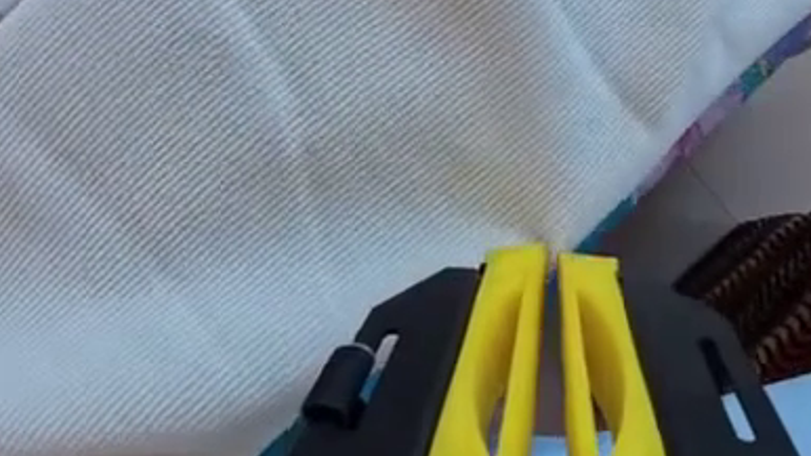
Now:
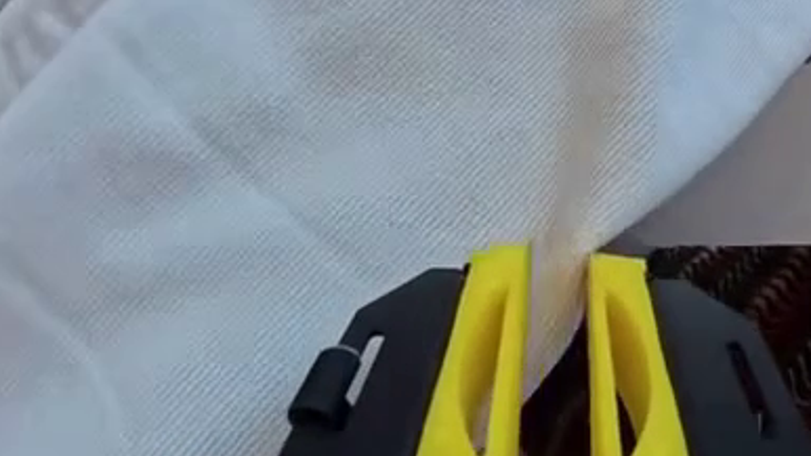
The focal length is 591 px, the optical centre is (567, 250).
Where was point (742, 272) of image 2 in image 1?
out of view
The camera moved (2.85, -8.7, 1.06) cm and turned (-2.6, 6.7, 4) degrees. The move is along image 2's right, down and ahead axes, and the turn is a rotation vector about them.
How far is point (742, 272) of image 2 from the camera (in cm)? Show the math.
Match in image 1: out of view, so can't triangulate
Depth: about 55.5 cm
